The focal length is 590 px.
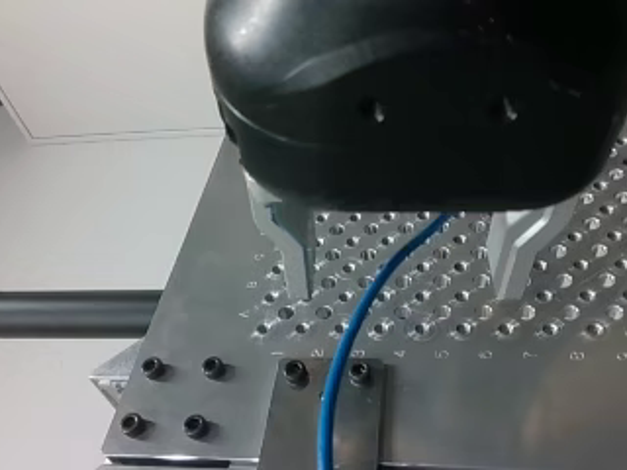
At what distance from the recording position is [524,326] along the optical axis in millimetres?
278

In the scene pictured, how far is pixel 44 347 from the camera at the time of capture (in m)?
1.30

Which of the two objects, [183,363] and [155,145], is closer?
[183,363]

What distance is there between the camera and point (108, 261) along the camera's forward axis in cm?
142.3

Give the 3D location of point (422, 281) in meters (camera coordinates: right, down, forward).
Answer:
(0.057, 0.024, 0.309)

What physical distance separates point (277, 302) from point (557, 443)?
151 millimetres

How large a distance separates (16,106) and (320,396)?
1.69m

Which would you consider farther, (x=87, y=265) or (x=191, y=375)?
(x=87, y=265)

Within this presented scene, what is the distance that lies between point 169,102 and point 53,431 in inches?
34.04

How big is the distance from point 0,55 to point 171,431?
159.0 cm

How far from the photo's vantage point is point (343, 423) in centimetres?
25.6

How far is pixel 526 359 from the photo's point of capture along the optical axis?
0.871 ft

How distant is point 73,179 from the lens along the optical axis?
166.5cm

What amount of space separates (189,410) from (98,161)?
1.54 meters

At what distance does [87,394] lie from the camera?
3.949 ft

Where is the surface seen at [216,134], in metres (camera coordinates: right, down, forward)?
(-0.267, -0.279, 1.681)

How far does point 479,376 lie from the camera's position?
0.864ft

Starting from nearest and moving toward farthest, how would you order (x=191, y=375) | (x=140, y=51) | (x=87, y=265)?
1. (x=191, y=375)
2. (x=87, y=265)
3. (x=140, y=51)

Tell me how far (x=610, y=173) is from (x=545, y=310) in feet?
0.37

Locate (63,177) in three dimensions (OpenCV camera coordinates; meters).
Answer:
(-0.672, -0.155, 1.677)

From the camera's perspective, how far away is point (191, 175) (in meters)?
1.59

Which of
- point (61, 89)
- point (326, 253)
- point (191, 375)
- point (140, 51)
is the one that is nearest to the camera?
point (191, 375)
